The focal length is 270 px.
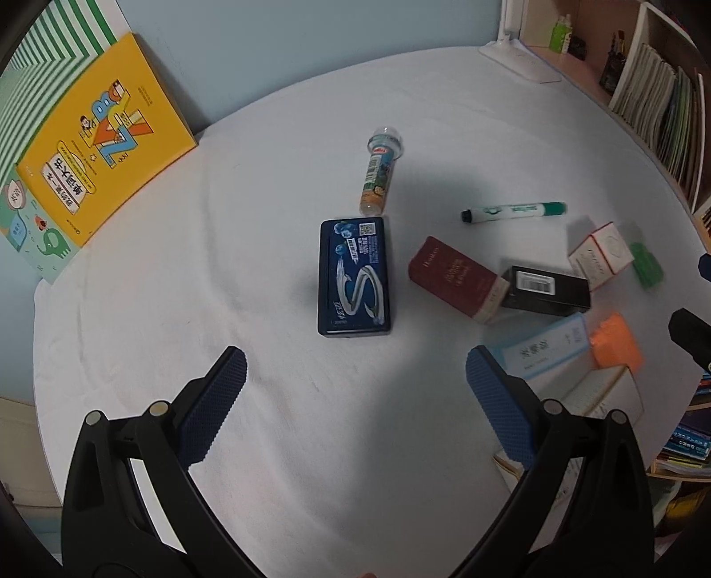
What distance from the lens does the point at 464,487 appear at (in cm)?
14.1

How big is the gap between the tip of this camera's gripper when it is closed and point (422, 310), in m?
0.080

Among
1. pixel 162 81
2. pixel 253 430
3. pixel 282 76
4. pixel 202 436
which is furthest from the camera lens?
pixel 282 76

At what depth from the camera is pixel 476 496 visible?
0.136m

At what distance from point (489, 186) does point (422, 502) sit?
10.56 inches

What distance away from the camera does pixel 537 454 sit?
49 millimetres

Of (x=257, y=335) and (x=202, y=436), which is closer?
(x=202, y=436)

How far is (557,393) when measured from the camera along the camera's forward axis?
0.152m

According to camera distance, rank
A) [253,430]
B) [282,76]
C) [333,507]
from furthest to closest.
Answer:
[282,76] → [253,430] → [333,507]

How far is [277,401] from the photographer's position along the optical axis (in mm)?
184

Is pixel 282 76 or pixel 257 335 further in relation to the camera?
pixel 282 76

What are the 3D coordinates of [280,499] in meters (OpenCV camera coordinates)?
(-0.059, 0.170, 0.153)

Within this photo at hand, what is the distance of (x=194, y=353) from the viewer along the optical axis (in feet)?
0.677

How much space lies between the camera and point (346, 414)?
0.174m

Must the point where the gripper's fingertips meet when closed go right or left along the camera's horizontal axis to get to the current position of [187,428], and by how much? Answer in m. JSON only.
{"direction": "left", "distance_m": 0.049}

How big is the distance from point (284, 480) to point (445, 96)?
0.439 meters

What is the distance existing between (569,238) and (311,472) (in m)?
0.290

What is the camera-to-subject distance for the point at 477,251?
20.4cm

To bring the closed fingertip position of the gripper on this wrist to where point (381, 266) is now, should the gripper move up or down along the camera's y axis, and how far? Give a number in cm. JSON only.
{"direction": "up", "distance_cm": 4.2}

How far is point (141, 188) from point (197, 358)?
0.317 metres

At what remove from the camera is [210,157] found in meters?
0.304

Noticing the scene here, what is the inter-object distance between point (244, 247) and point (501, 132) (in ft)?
0.988

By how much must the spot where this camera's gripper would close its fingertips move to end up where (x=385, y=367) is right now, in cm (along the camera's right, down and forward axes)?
(2.0, 2.8, 5.2)

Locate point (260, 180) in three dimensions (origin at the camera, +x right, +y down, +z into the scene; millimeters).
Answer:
(-103, -103, 267)

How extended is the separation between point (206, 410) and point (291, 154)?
271 mm

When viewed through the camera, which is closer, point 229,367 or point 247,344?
point 229,367

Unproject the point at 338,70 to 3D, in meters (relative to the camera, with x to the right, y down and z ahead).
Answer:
(-0.029, -0.327, 0.342)
